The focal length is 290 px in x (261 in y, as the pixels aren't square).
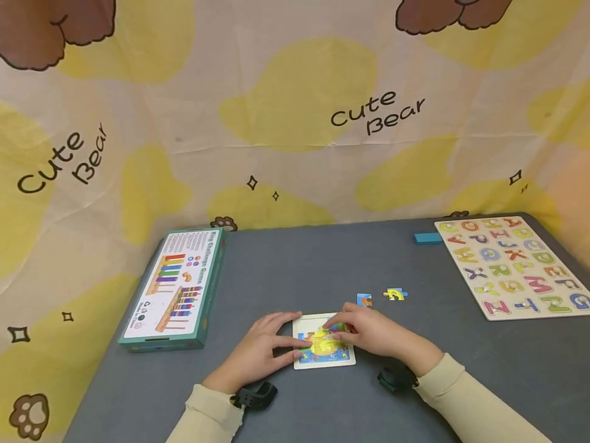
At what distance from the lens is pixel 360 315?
50.0 cm

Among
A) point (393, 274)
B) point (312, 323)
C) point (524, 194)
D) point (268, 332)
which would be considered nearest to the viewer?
point (268, 332)

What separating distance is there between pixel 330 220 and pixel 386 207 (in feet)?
0.500

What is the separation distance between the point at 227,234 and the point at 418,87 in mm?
599

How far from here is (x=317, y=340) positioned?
0.556m

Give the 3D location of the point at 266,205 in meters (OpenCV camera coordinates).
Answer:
(-0.075, -0.047, 0.759)

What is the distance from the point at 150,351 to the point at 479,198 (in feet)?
2.735

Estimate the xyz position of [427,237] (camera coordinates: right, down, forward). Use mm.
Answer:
(333, 44, 719)

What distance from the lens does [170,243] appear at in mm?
734

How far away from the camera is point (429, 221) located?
783 mm

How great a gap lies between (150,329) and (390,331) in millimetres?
436

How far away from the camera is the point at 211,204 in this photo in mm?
762

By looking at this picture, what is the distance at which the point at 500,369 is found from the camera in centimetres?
47.3

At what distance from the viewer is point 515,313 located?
0.550 m

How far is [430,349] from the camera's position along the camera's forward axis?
0.433 meters

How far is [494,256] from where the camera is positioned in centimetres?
65.3

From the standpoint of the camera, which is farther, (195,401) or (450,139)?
(450,139)

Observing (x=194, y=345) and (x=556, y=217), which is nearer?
(x=194, y=345)

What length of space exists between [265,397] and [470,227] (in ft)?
2.101

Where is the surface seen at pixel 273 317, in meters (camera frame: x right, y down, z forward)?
(-0.041, 0.202, 0.554)

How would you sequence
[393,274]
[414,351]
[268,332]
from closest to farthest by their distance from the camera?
1. [414,351]
2. [268,332]
3. [393,274]

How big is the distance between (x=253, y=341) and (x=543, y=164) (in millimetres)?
778

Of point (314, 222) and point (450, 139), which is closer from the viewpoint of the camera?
point (450, 139)
